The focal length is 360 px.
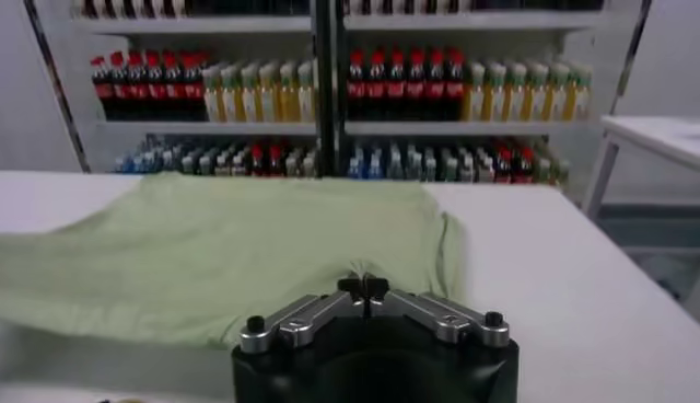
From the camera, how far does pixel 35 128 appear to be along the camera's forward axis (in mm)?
2171

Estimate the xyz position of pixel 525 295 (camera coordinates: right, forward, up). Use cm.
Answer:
(19.6, 40.6, -9.9)

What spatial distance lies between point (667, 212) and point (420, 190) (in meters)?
2.26

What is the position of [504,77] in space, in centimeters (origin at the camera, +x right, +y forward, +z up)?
(55.6, 130.9, 47.5)

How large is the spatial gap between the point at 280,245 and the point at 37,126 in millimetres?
2525

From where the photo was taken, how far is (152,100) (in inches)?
54.50

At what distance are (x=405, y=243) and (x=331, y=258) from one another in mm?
104

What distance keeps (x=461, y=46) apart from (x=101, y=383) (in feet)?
5.27

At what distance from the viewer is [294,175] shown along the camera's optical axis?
1.46 meters

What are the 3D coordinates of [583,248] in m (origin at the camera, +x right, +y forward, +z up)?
(0.312, 0.483, -0.054)

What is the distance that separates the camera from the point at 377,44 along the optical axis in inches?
59.13

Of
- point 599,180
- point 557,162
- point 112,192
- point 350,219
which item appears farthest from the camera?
point 557,162

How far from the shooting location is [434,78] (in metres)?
1.30

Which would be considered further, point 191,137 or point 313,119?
point 191,137

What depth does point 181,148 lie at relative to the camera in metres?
1.55

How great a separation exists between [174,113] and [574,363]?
1.50 meters

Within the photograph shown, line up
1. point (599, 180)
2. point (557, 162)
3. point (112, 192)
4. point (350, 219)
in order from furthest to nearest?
1. point (557, 162)
2. point (599, 180)
3. point (112, 192)
4. point (350, 219)

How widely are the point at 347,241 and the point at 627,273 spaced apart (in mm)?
348

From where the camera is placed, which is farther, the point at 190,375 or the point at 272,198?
the point at 272,198

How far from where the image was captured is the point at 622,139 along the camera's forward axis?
1.06 metres

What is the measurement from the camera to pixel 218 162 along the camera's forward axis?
1462 millimetres

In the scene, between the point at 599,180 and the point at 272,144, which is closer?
the point at 599,180

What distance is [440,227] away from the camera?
0.52 metres
